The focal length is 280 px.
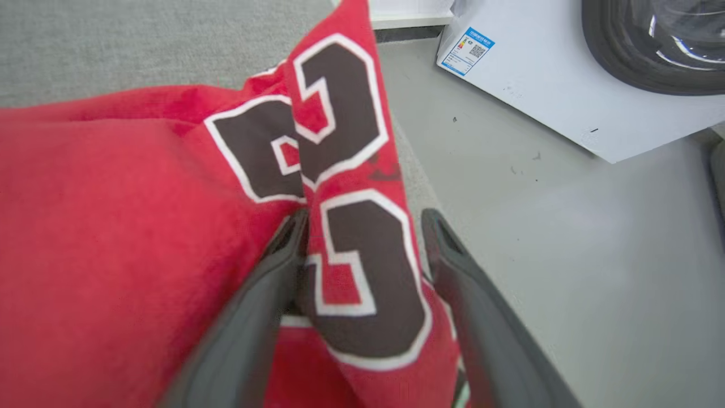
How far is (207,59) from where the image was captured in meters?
0.125

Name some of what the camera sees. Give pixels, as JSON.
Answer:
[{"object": "white washing machine", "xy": [538, 85]}, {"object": "garment", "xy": [113, 226]}, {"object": "grey floor", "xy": [566, 255]}]

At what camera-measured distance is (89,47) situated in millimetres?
108

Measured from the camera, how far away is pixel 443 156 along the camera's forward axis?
22.44 inches

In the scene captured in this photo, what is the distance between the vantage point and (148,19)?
0.122 meters

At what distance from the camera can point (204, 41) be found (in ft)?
0.422

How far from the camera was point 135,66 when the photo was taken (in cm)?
11.3

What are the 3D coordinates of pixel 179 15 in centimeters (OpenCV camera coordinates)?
(-8.7, -8.8, 12.9)

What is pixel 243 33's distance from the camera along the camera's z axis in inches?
5.46

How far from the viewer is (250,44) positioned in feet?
0.452

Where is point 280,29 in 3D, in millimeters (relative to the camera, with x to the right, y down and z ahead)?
(-44, -93, 149)
